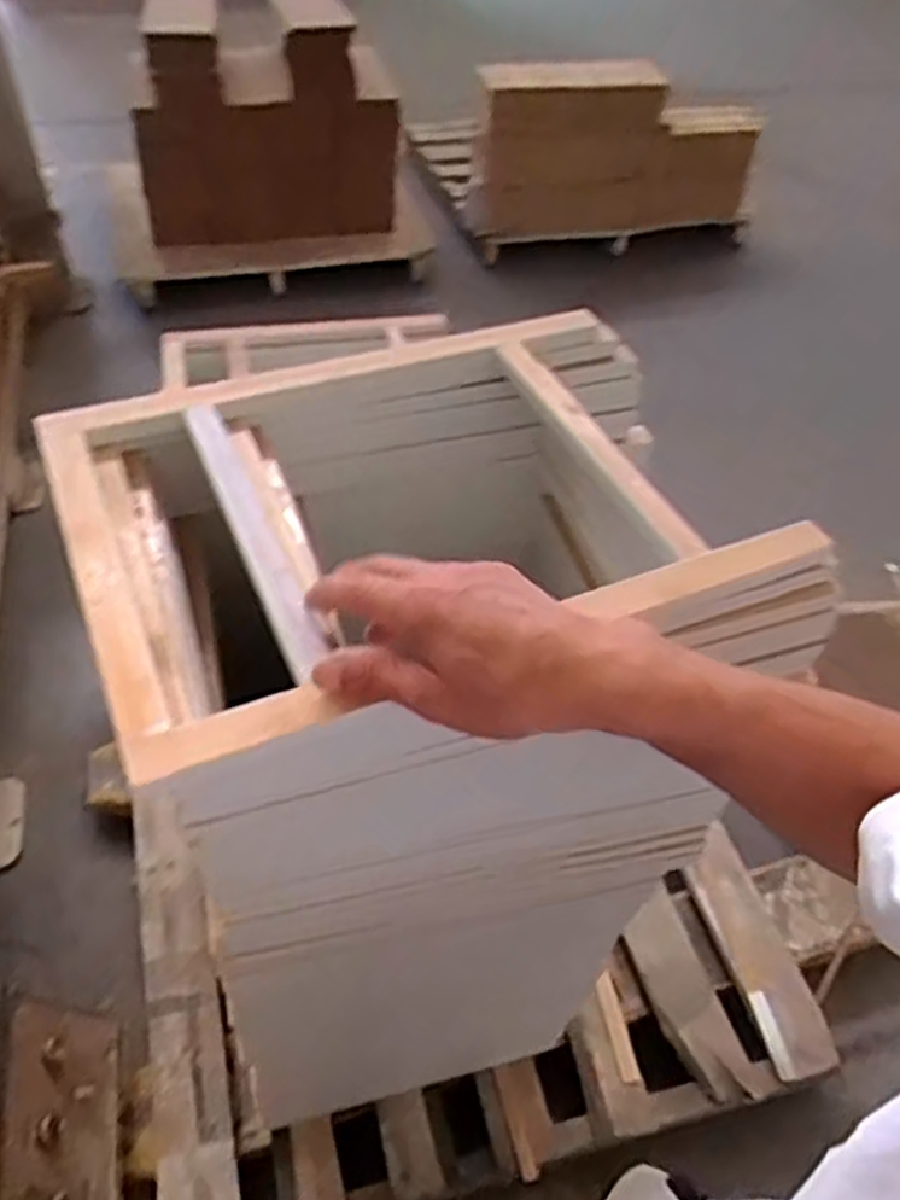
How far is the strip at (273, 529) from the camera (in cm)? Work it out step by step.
Edges: (212, 405), (321, 660)
Actual span ≈ 15.8 cm
Apparent span = √((321 − 212)² + (660 − 405)²) = 277 px
Focal length ≈ 870 px
Depth = focal length × actual span / apparent span = 870 × 15.8 / 277 = 49.6 cm
